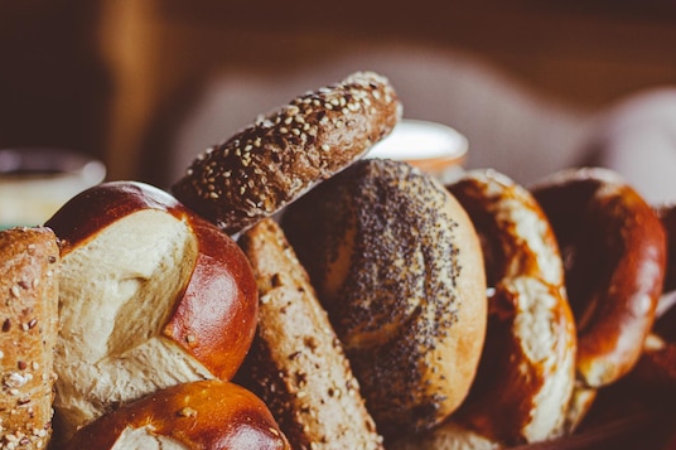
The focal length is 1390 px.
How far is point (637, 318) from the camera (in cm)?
53.4
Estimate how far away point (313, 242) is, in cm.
52.3
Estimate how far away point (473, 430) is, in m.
0.52
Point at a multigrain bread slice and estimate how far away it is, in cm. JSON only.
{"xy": [308, 373], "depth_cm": 48.7}
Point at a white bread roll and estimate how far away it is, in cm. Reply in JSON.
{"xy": [143, 300], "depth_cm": 46.4}
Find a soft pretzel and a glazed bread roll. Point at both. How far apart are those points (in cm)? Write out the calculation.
Soft pretzel: pixel (513, 332), depth ≈ 51.8 cm
Glazed bread roll: pixel (396, 288), depth ≈ 50.6 cm
Gap in the image plane ≈ 4.8 cm
Depth gap = 51.8 - 50.6 = 1.2 cm
Straight-line distance = √(gap in the image plane² + depth gap²) = √(4.8² + 1.2²) = 4.9 cm
